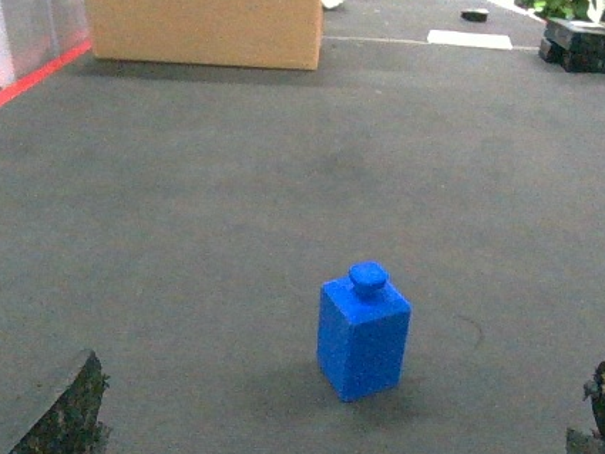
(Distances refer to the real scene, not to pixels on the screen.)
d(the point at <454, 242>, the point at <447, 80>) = 68 cm
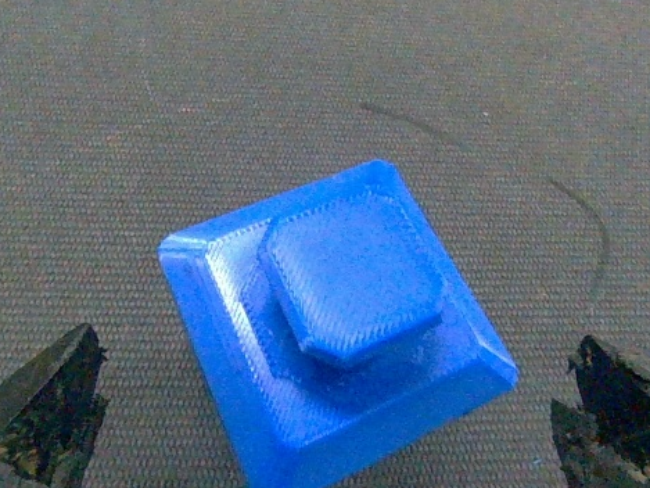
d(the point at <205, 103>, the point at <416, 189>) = 8 cm
